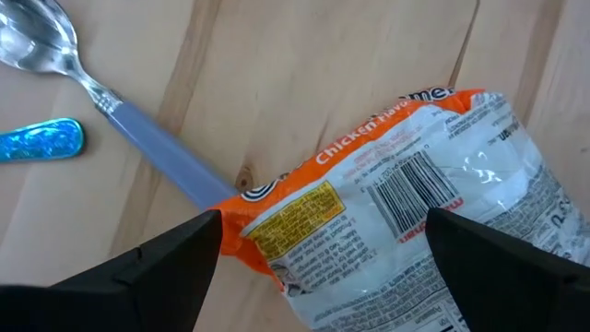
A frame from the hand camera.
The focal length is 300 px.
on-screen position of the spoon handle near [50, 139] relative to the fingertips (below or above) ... Above.
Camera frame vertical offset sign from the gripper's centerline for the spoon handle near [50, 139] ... Up.
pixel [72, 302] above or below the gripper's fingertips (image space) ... Below.
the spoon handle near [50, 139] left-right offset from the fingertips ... Left 11.8 centimetres.
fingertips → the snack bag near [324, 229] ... 0.9 centimetres.
